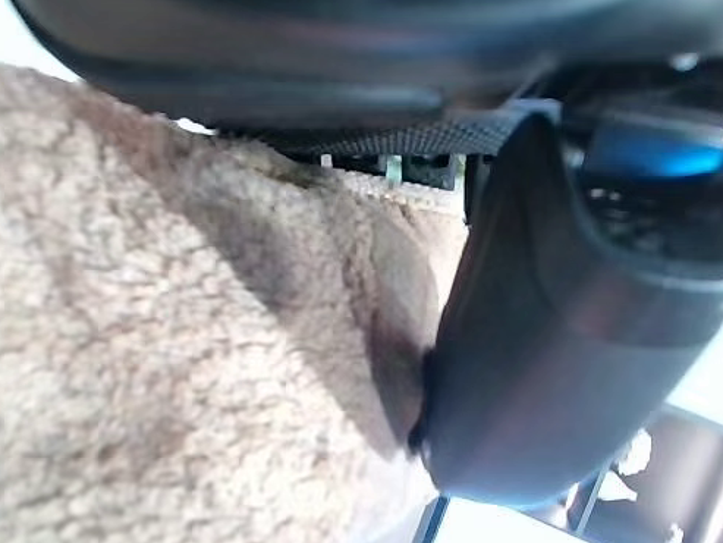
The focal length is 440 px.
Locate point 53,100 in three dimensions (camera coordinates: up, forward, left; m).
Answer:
(0.026, 0.072, 0.047)

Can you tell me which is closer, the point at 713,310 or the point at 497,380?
the point at 713,310

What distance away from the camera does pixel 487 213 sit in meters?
0.072

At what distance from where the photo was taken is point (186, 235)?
7.6 centimetres

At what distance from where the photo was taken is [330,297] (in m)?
0.085

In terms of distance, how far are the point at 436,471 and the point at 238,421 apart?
0.046m

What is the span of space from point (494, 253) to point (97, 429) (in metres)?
0.063

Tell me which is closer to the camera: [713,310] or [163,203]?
[713,310]

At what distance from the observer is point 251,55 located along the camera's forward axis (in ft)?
0.180

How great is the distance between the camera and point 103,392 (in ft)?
0.216

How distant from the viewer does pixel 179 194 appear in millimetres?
77

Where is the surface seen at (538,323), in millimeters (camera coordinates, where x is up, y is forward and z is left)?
(-8, 65, -27)

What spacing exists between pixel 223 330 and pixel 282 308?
11 millimetres

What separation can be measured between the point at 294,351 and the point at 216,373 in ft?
0.044

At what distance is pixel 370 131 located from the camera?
7.5 centimetres

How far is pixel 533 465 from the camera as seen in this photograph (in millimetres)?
83

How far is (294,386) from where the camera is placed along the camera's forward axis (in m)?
0.079

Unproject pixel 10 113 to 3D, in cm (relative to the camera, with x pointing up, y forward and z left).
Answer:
(2.3, 6.9, 5.1)

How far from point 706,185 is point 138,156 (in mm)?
86

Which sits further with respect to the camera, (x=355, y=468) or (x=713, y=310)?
(x=355, y=468)
